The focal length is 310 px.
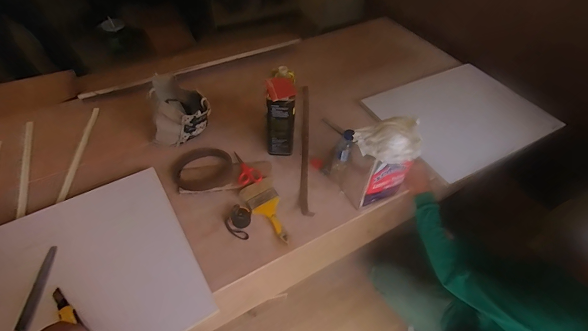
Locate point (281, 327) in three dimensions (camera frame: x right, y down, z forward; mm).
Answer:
(-50, 646, 1249)

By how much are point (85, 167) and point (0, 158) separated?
11.54 inches

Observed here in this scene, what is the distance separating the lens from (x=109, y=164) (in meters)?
1.038

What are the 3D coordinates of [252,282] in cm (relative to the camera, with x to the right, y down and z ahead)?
(-11.5, 32.1, 85.8)

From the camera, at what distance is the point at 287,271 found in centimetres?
93.0

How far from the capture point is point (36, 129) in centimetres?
113.3

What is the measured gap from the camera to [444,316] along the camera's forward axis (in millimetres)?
1097

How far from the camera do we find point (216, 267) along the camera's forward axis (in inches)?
32.33

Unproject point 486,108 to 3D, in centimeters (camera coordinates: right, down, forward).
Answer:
(76.4, -22.5, 124.2)

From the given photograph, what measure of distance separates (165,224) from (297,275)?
0.441 meters

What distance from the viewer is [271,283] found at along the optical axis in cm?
92.5

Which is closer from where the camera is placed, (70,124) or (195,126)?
(195,126)

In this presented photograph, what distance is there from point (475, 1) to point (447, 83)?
119.9 cm

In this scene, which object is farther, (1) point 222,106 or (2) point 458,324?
(1) point 222,106

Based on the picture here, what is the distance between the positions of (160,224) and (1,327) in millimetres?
375

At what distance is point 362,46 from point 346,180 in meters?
0.904

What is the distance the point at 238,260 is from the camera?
0.834 m

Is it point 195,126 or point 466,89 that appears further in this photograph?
point 466,89

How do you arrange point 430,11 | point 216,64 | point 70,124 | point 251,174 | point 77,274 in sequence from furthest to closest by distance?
point 430,11 → point 216,64 → point 70,124 → point 251,174 → point 77,274

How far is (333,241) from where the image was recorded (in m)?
0.981

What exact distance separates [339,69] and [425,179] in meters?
0.656

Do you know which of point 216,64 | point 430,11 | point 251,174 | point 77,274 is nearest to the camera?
point 77,274

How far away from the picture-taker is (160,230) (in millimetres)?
825
